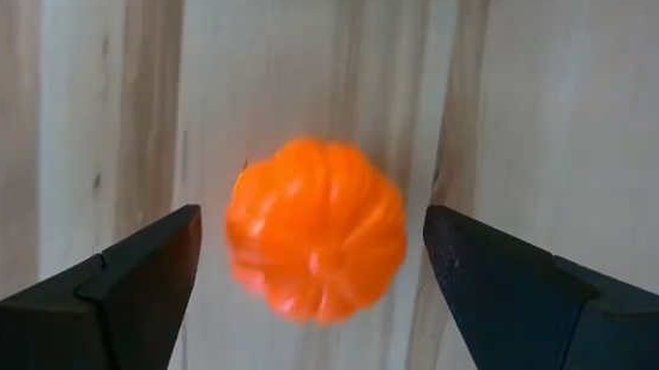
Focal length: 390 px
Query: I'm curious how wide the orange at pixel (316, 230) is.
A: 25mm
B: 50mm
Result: B
